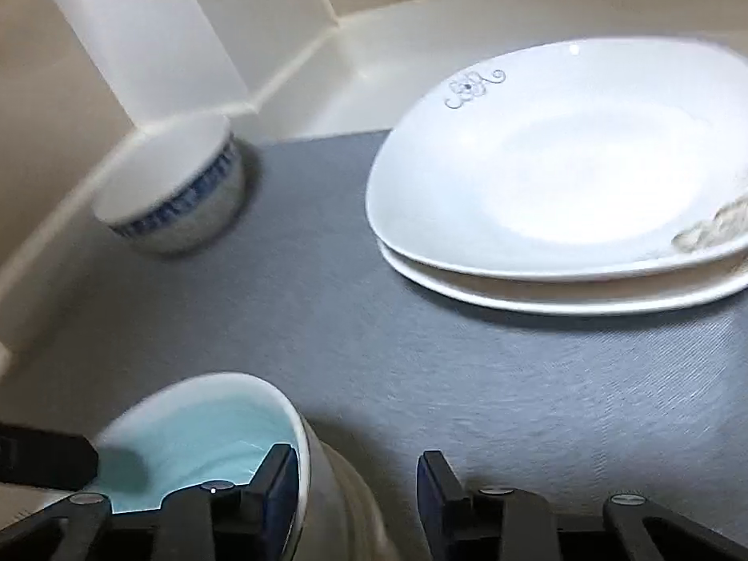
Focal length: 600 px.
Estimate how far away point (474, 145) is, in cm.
31.9
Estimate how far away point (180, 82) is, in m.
0.451
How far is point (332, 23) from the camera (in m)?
0.504
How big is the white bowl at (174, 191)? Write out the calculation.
Physical size ≈ 9.8 cm
Opposite edges: (128, 239), (232, 135)
Size in the image = sqrt((232 - 128)^2 + (239 - 135)^2) = 147 px
